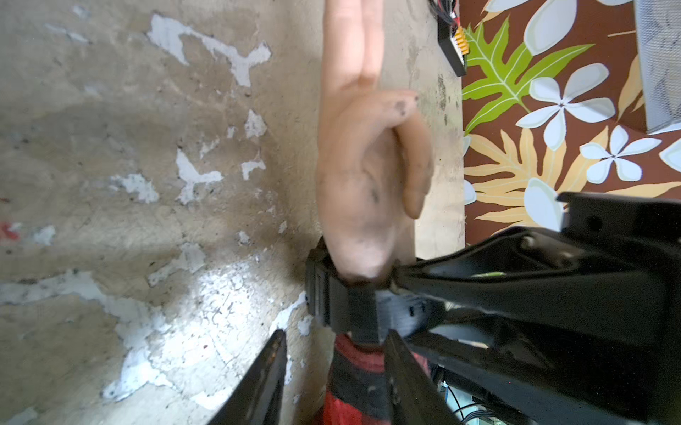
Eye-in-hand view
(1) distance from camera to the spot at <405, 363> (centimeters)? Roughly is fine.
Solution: I'd estimate 7 centimeters.
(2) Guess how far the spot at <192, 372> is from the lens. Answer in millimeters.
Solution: It's 113 millimeters away.
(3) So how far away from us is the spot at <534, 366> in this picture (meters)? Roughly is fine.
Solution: 0.10 meters.
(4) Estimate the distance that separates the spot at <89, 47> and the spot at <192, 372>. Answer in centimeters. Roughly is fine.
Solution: That's roughly 13 centimeters.
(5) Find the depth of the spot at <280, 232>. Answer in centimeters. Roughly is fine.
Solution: That's 15 centimeters.
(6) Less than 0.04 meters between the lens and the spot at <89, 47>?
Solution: no
